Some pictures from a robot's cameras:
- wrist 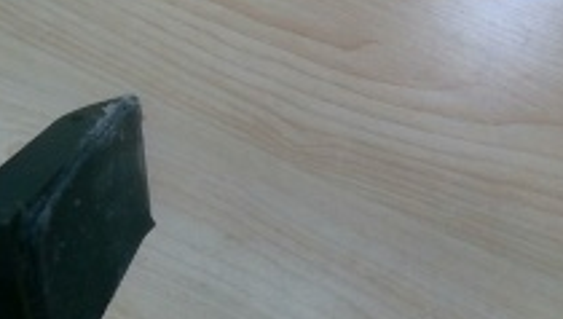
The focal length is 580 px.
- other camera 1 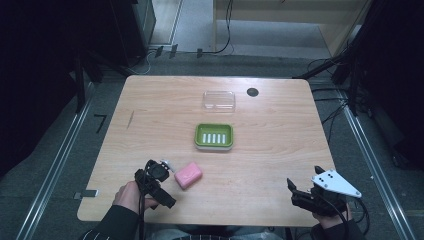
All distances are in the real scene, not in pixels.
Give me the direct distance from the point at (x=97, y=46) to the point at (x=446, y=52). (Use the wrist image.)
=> Approximately 6.4 inches.
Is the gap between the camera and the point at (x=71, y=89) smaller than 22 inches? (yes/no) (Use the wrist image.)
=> Yes.
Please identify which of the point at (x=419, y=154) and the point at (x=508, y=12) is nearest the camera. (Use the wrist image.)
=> The point at (x=419, y=154).
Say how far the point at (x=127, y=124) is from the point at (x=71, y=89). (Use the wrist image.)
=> Approximately 6.9 inches.
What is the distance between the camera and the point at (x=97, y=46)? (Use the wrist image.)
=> Approximately 10.5 inches.
